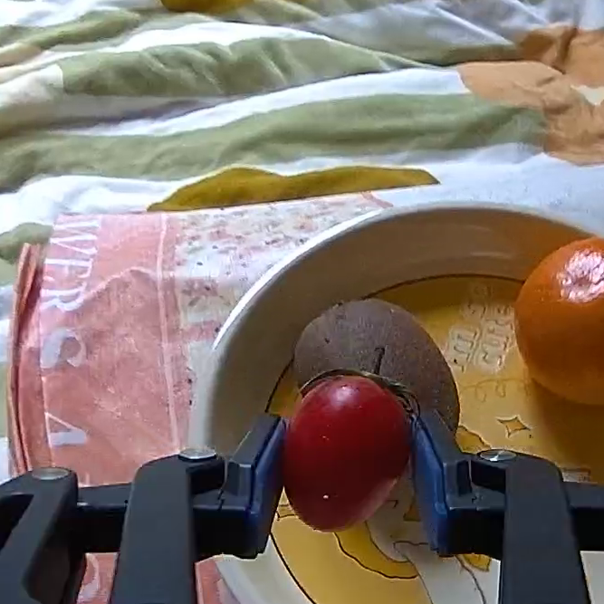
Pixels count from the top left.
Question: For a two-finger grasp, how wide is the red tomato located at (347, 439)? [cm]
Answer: About 2.5 centimeters.

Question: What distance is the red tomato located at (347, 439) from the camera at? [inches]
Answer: About 5.2 inches.

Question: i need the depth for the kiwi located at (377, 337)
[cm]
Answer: About 22.0 centimeters.

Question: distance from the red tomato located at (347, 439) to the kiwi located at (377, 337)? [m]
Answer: About 0.089 meters.

